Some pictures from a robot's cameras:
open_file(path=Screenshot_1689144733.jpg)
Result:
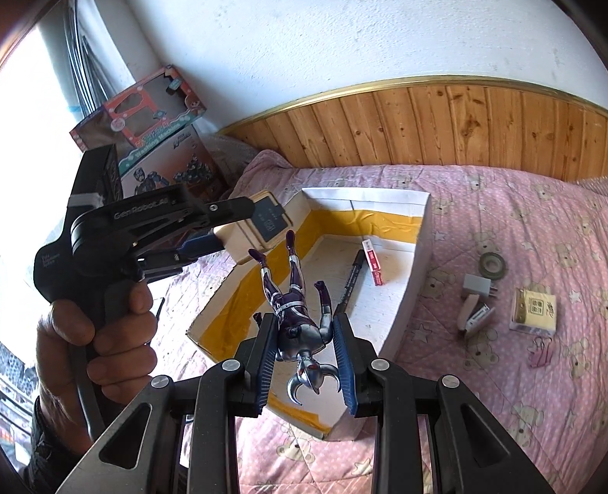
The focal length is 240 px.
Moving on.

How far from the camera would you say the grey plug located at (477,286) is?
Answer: 26.1 cm.
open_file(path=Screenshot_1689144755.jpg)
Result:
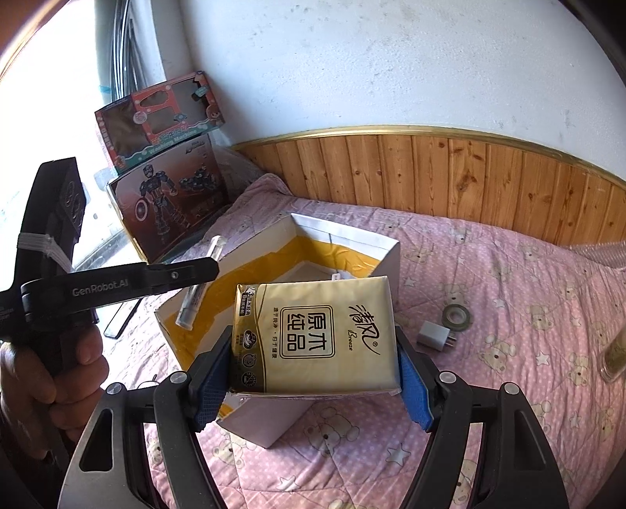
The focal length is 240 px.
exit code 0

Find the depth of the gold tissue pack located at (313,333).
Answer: 9.7 cm.
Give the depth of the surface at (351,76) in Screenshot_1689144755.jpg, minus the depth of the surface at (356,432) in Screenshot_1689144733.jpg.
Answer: 26.5 cm.
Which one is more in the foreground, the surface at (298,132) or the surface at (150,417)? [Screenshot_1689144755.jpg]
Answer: The surface at (150,417).
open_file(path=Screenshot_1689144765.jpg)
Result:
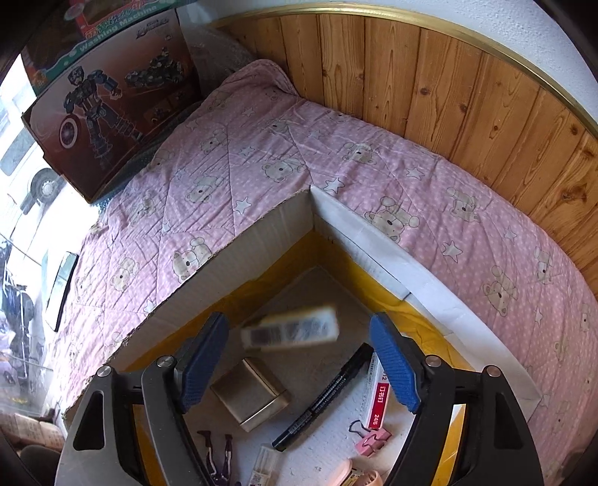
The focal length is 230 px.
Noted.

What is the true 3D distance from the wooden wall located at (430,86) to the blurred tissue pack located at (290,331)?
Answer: 38.0 cm.
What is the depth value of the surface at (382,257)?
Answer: 12.4 cm.
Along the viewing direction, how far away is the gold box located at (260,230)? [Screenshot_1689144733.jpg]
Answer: 20.1 cm.
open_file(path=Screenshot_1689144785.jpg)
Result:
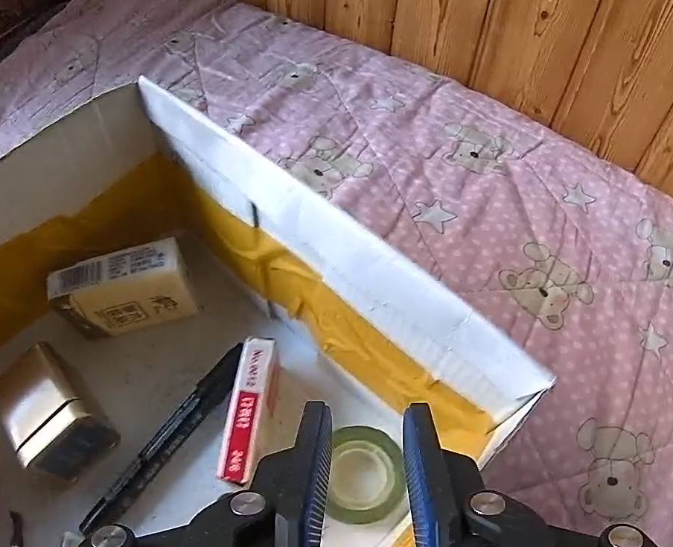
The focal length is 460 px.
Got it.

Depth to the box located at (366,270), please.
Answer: 15.3 cm.
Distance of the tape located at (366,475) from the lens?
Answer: 20.9 cm.
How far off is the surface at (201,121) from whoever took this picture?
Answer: 17.2 cm.
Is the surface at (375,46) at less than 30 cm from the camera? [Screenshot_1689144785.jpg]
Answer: No.
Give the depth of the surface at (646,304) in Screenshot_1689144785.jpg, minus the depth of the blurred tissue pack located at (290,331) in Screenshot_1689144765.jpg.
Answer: 11.0 cm.
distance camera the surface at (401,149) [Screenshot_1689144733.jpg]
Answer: 55.4 cm.
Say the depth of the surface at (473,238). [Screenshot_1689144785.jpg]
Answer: 30.2 cm.
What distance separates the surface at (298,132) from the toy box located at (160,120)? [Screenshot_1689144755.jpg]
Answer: 52.1 cm.
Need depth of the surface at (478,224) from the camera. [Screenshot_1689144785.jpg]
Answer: 30.9 cm.
